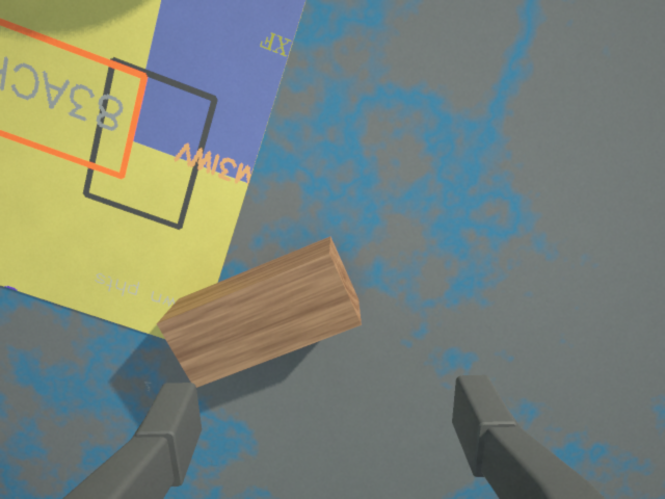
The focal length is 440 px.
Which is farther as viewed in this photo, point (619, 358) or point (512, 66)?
point (619, 358)

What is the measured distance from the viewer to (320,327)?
198mm

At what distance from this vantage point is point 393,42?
19.1 cm

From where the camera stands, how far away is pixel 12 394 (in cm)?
24.5

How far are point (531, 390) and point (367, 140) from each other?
0.161 meters

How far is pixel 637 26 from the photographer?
188mm

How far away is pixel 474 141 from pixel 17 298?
0.795ft

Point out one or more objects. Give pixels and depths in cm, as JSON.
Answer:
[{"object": "block", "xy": [262, 313], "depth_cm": 19.7}]

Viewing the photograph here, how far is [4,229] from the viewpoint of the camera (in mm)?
217

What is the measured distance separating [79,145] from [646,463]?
347mm

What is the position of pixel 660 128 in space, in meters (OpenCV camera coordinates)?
(0.149, -0.055, 0.200)

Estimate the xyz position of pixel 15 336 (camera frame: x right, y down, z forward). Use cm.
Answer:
(-16.9, 4.6, 23.5)

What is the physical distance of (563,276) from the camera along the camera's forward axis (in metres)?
0.221

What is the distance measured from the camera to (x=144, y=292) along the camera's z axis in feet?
0.740

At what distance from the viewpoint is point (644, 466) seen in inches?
9.99

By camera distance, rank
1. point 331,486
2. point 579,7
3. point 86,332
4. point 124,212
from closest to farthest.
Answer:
point 579,7
point 124,212
point 86,332
point 331,486

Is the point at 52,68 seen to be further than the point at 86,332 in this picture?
No

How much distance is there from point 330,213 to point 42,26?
5.88 inches
